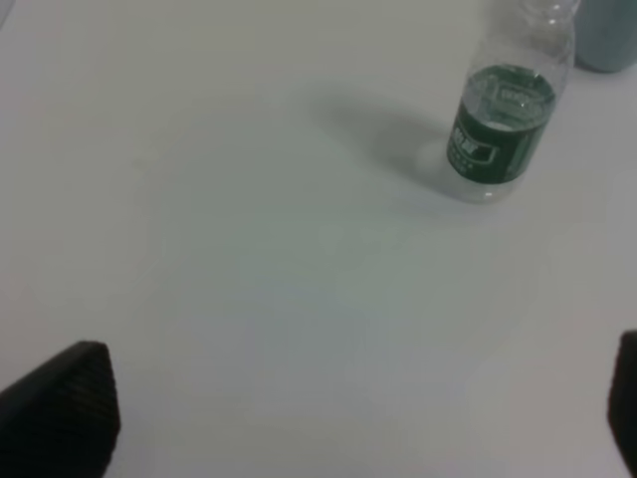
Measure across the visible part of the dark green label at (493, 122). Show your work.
Real span ≈ 5.0 cm
Opposite edges: (459, 111), (539, 138)
Span in the image = √((539 − 459)² + (138 − 111)²) = 84 px
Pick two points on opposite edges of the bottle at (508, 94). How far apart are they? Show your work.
Real span ≈ 5.1 cm
Opposite edges: (468, 80), (553, 111)
Span in the image = √((553 − 468)² + (111 − 80)²) = 90 px
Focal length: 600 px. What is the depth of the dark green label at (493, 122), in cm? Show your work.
Distance = focal length × real span ÷ span in the image = 600 × 5.0 ÷ 84 = 35.7 cm
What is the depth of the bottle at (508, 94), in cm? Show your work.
Distance = focal length × real span ÷ span in the image = 600 × 5.1 ÷ 90 = 34.0 cm
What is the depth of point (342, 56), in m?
0.52
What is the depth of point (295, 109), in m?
0.47
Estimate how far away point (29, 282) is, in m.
0.37
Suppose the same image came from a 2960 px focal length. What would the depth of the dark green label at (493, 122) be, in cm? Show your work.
Distance = focal length × real span ÷ span in the image = 2960 × 5.0 ÷ 84 = 176.2 cm
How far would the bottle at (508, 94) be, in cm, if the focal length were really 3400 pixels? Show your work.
Distance = focal length × real span ÷ span in the image = 3400 × 5.1 ÷ 90 = 192.7 cm
